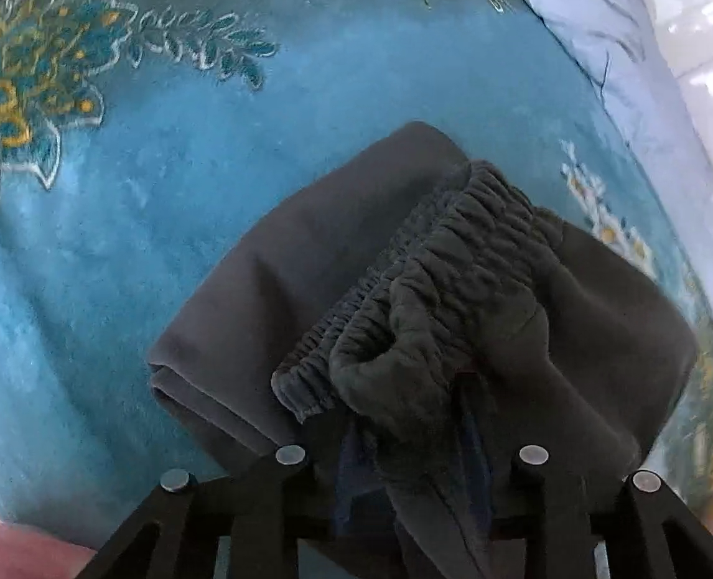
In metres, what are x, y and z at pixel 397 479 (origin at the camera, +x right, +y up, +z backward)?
(0.011, -0.059, -0.109)

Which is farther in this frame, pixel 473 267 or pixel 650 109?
pixel 650 109

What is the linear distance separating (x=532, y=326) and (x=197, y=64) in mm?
199

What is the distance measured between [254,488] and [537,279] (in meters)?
0.116

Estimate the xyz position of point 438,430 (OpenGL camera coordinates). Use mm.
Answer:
(24, -42, -107)

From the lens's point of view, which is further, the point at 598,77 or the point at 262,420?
the point at 598,77

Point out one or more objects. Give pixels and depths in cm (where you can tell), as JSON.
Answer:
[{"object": "blue floral bedspread", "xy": [98, 244]}, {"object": "elastic waistband", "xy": [440, 257], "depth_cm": 12.0}]

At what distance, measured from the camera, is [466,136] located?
0.759 ft

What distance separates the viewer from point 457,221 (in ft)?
0.407

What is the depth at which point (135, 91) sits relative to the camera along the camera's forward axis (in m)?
0.147

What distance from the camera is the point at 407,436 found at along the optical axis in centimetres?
10.7

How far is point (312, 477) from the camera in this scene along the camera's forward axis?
76mm

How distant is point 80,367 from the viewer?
0.114 metres

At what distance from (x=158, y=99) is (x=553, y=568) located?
0.215 metres

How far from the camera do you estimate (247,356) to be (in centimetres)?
13.2

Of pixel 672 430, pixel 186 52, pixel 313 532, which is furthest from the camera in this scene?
pixel 672 430

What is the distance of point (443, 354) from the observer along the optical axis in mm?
113
